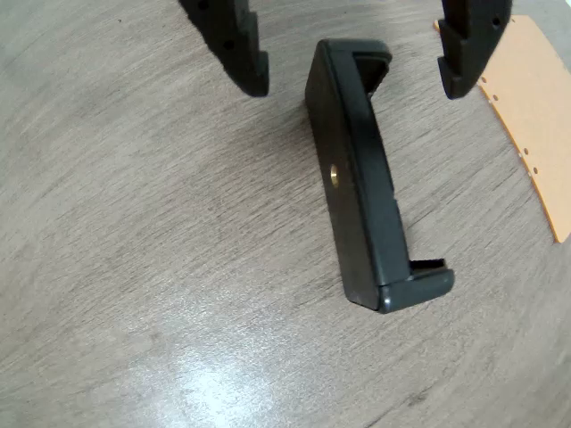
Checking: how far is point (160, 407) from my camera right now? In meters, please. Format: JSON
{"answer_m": 0.157}
